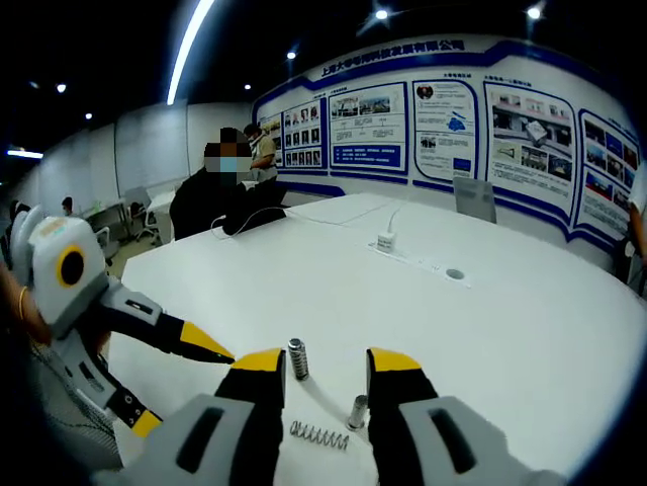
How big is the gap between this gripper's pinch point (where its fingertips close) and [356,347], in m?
0.130

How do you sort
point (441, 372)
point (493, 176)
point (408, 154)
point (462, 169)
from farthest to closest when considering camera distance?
point (408, 154)
point (462, 169)
point (493, 176)
point (441, 372)

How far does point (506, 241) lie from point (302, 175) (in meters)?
3.316

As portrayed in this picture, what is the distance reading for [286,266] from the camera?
0.426 metres

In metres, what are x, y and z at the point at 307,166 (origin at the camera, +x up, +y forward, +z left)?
(1.359, 3.259, 0.316)

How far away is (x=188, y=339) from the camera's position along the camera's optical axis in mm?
126

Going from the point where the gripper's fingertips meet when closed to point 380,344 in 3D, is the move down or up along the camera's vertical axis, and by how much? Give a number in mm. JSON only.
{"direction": "down", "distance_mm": 55}

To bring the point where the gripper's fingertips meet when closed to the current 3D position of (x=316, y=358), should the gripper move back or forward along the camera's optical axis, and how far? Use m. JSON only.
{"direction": "forward", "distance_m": 0.099}

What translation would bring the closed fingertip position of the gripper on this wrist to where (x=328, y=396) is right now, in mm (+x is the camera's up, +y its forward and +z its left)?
(-85, 53, 3)

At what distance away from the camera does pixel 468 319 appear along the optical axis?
259 mm

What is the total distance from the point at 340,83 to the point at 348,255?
2.835 m

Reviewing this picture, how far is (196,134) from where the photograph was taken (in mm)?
3369

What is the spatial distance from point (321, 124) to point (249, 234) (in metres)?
2.750

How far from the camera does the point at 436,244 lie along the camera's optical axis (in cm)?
51.8

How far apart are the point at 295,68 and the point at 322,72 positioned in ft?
2.477

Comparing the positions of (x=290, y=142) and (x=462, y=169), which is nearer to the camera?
(x=462, y=169)

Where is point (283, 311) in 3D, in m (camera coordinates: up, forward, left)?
(-0.090, 0.302, 0.065)

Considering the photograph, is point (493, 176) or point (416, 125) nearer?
point (493, 176)

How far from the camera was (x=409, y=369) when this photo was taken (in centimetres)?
8.0

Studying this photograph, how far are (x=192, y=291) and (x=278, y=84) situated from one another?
166.96 inches

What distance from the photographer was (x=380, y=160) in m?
2.288

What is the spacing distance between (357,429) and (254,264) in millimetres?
372

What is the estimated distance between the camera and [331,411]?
162 millimetres

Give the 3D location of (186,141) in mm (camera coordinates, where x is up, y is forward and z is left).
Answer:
(2268, 3277, 2928)

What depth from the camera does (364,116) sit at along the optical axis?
2.187 m

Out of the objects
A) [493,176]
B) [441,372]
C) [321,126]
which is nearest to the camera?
[441,372]

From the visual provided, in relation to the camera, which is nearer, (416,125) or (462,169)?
(462,169)
